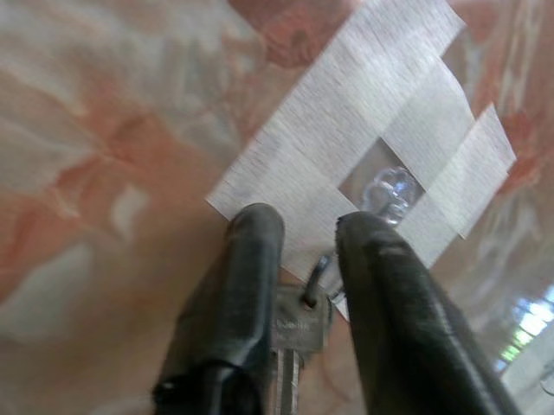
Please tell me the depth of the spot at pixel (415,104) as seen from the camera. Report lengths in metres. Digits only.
0.124

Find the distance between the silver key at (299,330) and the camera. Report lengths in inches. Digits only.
4.2

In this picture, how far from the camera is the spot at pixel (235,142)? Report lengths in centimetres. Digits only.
10.5

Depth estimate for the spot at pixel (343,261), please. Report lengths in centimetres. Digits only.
9.6

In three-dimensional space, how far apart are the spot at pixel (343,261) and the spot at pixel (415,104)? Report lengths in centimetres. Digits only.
6.7

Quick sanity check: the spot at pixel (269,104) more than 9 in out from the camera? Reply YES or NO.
NO

